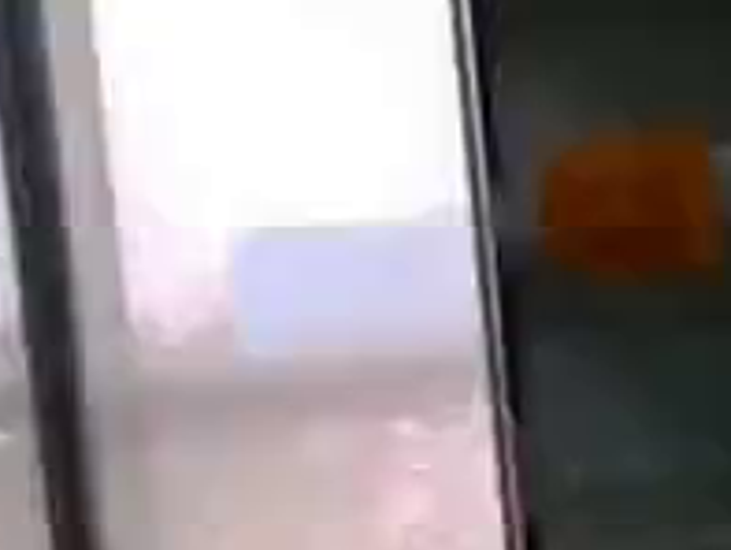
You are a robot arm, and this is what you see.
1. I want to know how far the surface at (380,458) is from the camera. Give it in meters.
That's 1.842 m.
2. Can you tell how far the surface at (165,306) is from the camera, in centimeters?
Somewhere near 189.5 cm.
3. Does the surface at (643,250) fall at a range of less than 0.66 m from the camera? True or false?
False
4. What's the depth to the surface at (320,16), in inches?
It's about 73.5 in away.
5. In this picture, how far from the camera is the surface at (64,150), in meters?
Approximately 1.924 m.
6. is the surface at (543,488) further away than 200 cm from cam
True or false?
False
